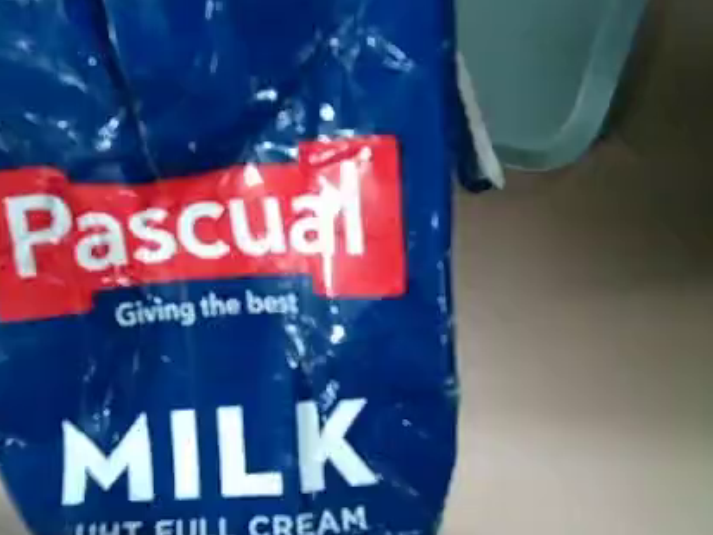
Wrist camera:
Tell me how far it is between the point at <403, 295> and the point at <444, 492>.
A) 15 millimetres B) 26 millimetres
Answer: B
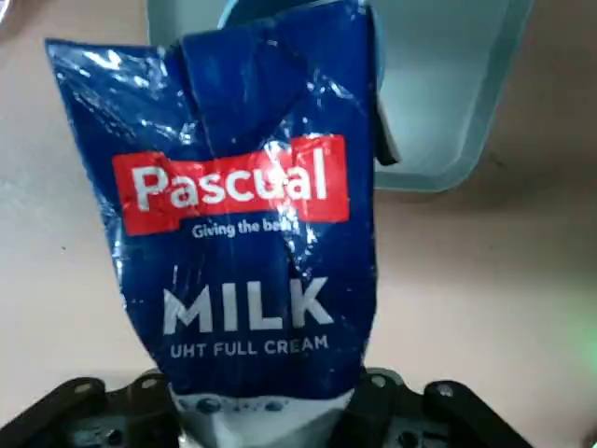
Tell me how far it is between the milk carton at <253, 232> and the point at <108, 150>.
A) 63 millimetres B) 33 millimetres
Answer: B
